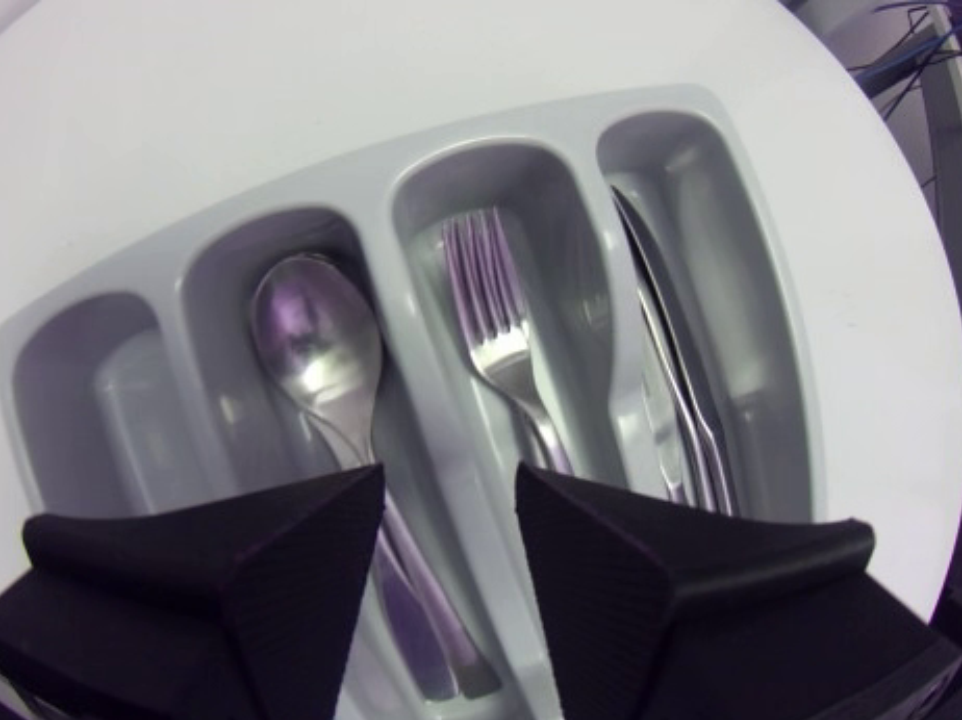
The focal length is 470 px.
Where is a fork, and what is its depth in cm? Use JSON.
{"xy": [486, 284], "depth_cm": 16.9}
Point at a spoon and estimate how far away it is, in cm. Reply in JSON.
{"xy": [315, 323], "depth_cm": 15.1}
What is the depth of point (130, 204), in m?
0.17
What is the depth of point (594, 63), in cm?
19.5
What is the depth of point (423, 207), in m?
0.15
